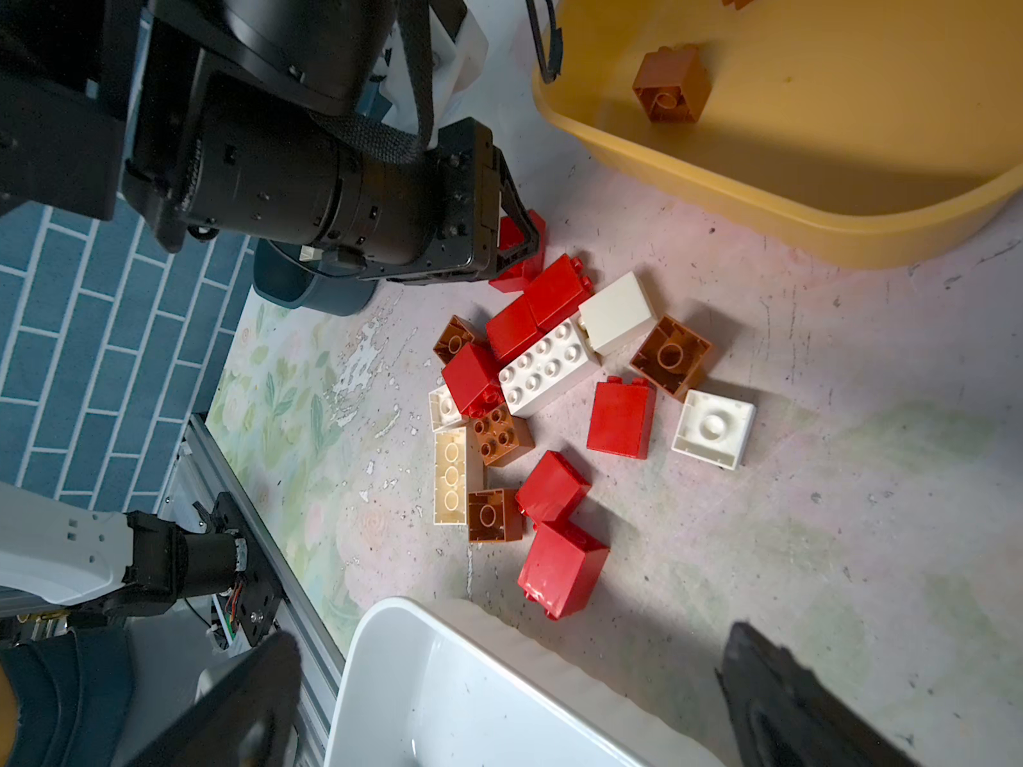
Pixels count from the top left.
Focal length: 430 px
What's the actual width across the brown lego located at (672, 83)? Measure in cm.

4.4

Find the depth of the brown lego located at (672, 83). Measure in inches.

9.5

